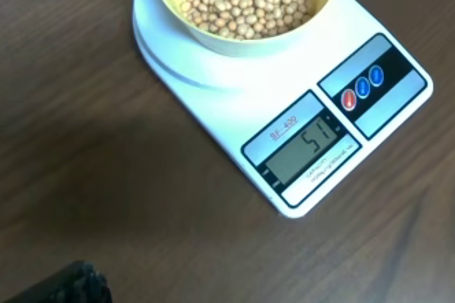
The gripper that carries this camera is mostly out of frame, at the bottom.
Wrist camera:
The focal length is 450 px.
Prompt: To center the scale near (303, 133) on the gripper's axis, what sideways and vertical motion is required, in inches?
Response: Move 0.3 in right and 2.6 in down.

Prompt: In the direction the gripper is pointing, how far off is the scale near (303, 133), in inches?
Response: Around 8.3 in to go.

